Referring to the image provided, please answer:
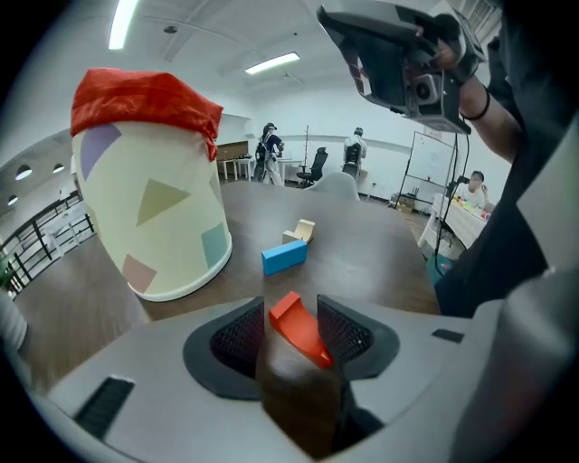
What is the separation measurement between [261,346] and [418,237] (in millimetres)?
2709

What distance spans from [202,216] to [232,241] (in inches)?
4.28

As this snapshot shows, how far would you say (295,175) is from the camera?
4.18 metres

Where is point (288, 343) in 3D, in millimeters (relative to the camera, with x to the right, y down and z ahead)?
(-3, 101, 101)

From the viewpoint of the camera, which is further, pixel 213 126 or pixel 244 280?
pixel 244 280

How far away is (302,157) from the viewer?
370.9 cm

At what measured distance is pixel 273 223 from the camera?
0.30 m

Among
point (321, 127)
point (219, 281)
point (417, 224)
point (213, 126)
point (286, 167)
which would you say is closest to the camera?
point (213, 126)

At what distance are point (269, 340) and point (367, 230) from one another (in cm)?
28.0

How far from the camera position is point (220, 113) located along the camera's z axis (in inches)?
4.82

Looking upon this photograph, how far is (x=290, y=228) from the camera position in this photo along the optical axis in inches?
11.08

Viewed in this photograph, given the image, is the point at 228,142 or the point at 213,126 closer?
the point at 213,126

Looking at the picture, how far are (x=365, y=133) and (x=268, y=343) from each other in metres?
3.95

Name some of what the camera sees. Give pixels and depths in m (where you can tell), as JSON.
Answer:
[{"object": "blue block", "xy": [284, 257], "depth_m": 0.169}, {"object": "container", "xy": [159, 217]}]

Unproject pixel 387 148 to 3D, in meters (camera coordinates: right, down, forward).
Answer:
(2.294, -1.938, 2.568)

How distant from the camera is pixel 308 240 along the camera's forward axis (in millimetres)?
229

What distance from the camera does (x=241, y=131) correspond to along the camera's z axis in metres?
3.98

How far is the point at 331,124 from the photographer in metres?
2.89
